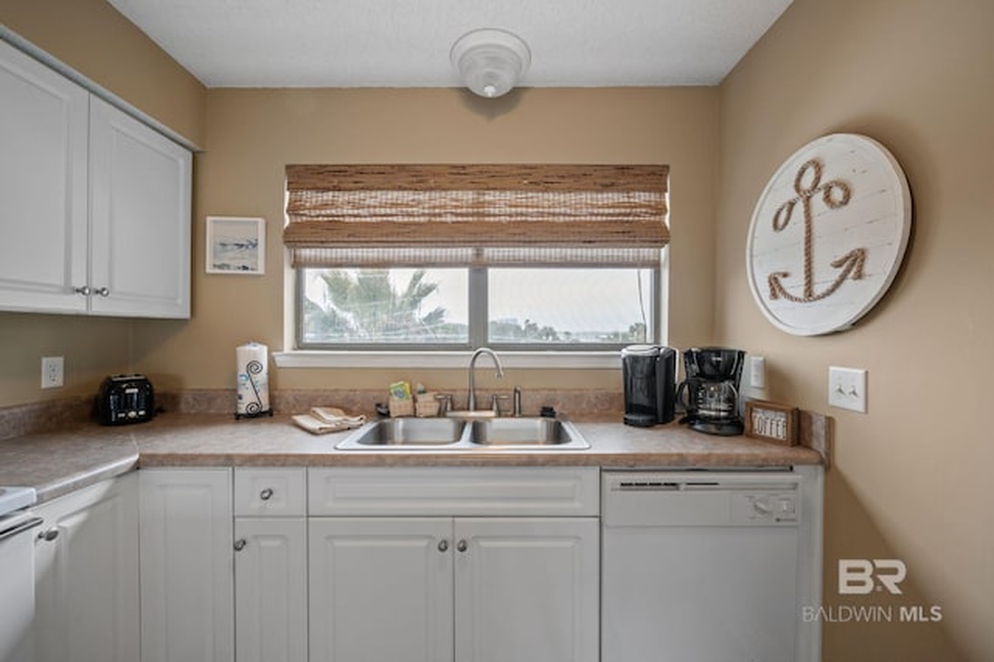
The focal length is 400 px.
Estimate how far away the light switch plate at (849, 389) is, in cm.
121.4
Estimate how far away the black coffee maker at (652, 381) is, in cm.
168.7
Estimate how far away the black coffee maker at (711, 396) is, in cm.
157.5
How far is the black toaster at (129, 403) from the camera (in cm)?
167.3
